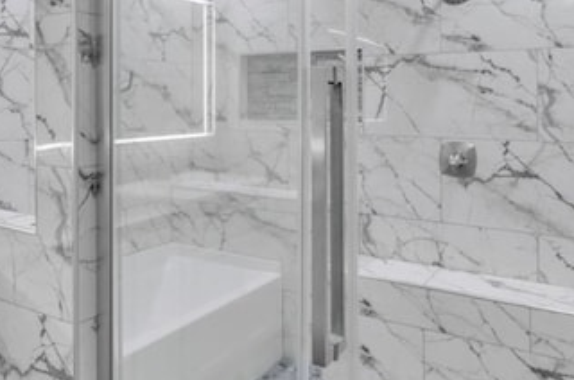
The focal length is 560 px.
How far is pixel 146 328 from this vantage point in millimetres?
1754

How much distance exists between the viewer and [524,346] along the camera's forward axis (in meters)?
2.52

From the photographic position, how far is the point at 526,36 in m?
2.76

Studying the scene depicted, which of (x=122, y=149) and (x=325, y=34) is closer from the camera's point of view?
(x=325, y=34)

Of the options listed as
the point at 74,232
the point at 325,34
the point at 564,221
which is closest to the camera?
the point at 325,34

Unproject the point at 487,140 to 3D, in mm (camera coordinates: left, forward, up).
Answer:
(-962, 2895, 255)

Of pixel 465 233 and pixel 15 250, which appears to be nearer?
pixel 15 250

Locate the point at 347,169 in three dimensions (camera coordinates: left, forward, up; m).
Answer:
(-0.14, 1.44, 0.06)

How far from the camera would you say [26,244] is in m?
1.75

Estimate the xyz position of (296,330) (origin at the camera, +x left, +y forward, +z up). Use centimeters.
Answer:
(-2, 152, -35)

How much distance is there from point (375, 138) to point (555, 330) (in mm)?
1188

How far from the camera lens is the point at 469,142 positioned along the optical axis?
2924 mm

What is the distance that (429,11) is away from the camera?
293 cm

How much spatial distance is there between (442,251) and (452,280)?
0.24 meters

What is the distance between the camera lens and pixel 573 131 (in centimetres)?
273

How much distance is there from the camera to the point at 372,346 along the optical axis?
278 centimetres

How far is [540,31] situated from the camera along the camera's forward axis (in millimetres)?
2732

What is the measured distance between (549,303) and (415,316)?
0.54m

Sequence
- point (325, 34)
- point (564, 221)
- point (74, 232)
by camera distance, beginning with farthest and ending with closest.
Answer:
1. point (564, 221)
2. point (74, 232)
3. point (325, 34)

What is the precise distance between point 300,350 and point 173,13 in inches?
38.6

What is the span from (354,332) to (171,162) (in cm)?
67

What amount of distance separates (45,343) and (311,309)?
868mm

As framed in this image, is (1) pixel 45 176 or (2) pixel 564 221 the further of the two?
(2) pixel 564 221
